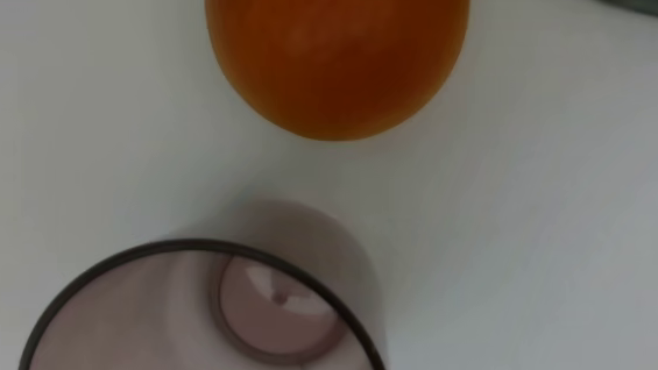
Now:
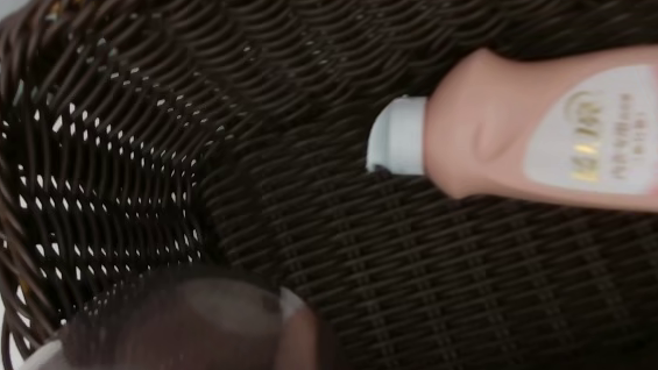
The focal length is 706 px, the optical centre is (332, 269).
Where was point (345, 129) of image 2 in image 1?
out of view
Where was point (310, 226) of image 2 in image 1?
out of view
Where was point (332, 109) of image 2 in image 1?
out of view
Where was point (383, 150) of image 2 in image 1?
out of view
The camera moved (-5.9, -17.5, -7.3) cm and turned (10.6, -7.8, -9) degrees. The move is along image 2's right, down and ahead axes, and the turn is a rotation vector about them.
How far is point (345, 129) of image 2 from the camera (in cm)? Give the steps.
In image 1: out of view, so can't triangulate
Depth ~ 32.0 cm
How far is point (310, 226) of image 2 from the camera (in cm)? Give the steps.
In image 1: out of view, so can't triangulate
Depth ~ 32.6 cm
